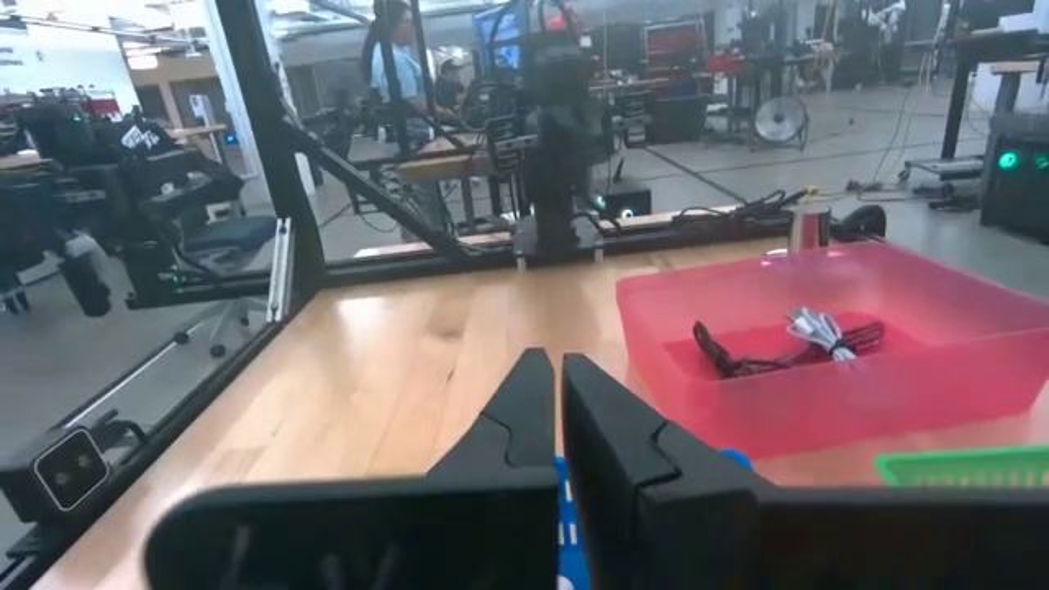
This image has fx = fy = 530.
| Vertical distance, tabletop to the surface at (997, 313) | 2 in |
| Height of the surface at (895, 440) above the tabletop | 0 in |
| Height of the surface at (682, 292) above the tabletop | 2 in |
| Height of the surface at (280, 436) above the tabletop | 0 in |
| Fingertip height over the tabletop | 7 in |
